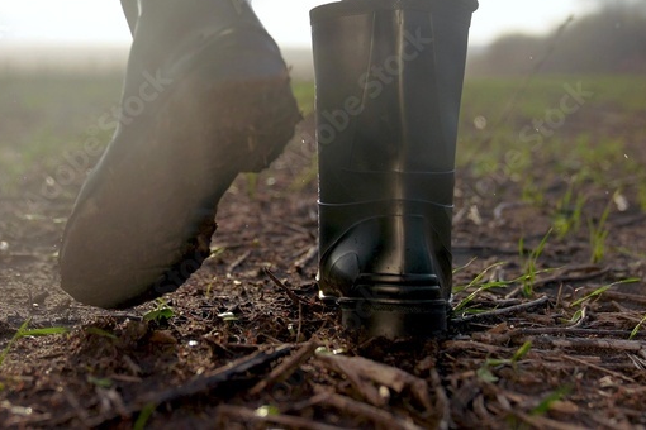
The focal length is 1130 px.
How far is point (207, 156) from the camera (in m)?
0.973
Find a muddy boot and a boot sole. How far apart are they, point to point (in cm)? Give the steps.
Muddy boot: at (177, 67), depth ~ 96.8 cm
Boot sole: at (180, 192), depth ~ 98.7 cm
Offset in the image plane ~ 10.9 cm
Depth offset = 98.7 - 96.8 = 1.9 cm
Distance = sqrt(offset in the image plane**2 + depth offset**2) = sqrt(10.9**2 + 1.9**2) = 11.1 cm
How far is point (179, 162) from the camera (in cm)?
97.1
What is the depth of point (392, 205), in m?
1.031
